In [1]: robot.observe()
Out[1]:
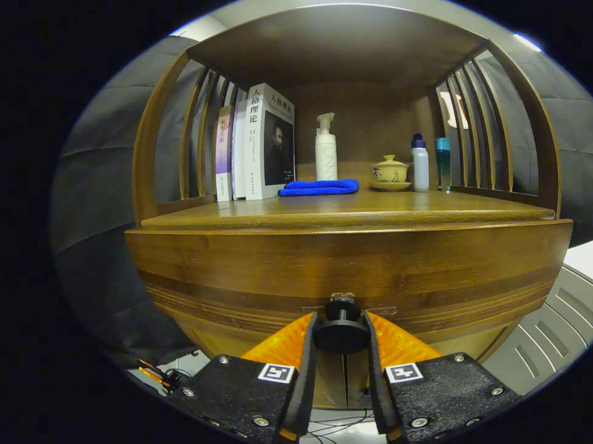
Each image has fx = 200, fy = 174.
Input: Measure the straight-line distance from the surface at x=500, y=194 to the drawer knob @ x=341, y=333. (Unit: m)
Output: 0.334 m.
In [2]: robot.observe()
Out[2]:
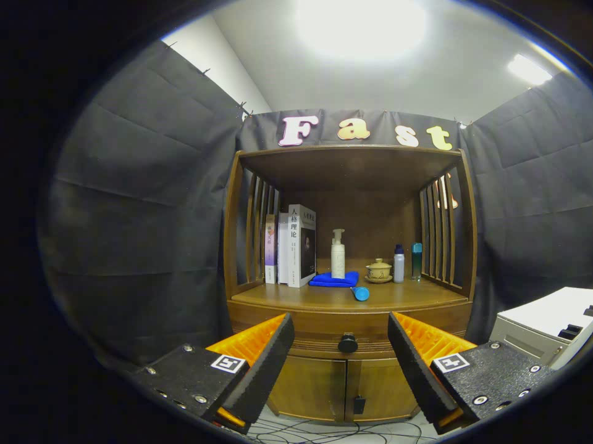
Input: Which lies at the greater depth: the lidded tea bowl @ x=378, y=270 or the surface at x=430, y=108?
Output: The surface at x=430, y=108.
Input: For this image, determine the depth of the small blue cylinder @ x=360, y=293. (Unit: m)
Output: 0.392 m.
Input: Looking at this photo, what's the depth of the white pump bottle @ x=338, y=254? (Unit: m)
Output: 0.604 m.
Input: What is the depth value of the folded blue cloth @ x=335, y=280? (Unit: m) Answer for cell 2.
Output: 0.548 m.
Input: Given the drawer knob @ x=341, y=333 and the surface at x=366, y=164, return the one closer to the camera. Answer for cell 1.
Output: The drawer knob @ x=341, y=333.
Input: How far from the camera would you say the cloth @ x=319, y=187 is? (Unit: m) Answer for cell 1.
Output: 0.351 m.
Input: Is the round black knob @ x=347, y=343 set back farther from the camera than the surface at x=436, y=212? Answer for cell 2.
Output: No.
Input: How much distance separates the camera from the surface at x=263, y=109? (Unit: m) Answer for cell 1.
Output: 0.315 m.
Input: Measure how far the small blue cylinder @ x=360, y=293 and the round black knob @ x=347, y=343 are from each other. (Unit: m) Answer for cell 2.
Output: 0.138 m.
